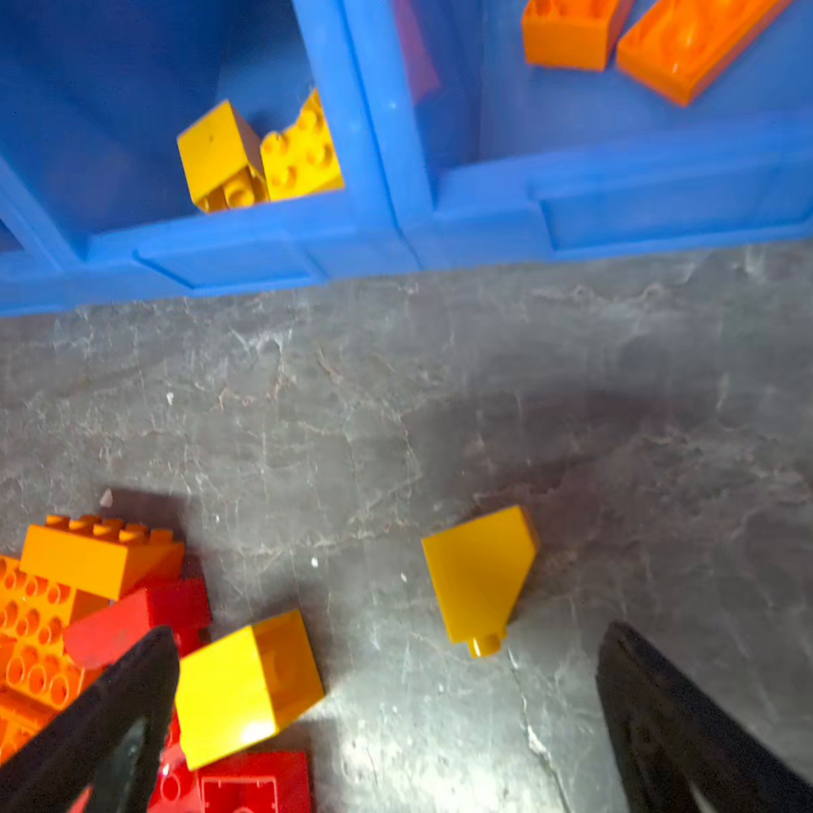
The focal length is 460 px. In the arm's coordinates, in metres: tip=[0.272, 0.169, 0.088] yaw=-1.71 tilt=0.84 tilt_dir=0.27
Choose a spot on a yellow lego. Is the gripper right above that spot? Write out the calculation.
Yellow lego: at (482, 554)
Where the gripper would land: (438, 620)
Offset right in the image ≈ 0.015 m
Offset up in the image ≈ 0.017 m
Image right, in the arm's axes = (cos(yaw), sin(yaw)) = (cos(-1.71), sin(-1.71)) = (-0.139, -0.990)
Image up, in the arm's axes = (-sin(yaw), cos(yaw)) = (0.990, -0.139)
Move = offset right × image right + offset up × image up = 0.015 × (-0.139, -0.990) + 0.017 × (0.990, -0.139) = (0.015, -0.017) m
Target = tip + move = (0.272, 0.169) + (0.015, -0.017) = (0.287, 0.152) m
Length of the move = √(0.015² + (-0.017)²) = 0.023 m
Lined up (within 0.02 m)? 0.023 ≥ 0.02, so no
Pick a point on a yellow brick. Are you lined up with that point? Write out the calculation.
Yellow brick: at (220, 142)
Where the gripper would land: (438, 620)
Offset right in the image ≈ -0.091 m
Offset up in the image ≈ 0.184 m
Image right, in the arm's axes = (cos(yaw), sin(yaw)) = (cos(-1.71), sin(-1.71)) = (-0.139, -0.990)
Image up, in the arm's axes = (-sin(yaw), cos(yaw)) = (0.990, -0.139)
Move = offset right × image right + offset up × image up = -0.091 × (-0.139, -0.990) + 0.184 × (0.990, -0.139) = (0.195, 0.065) m
Target = tip + move = (0.272, 0.169) + (0.195, 0.065) = (0.467, 0.234) m
Length of the move = √(0.195² + 0.065²) = 0.206 m
Lined up (within 0.02 m)? 0.206 ≥ 0.02, so no
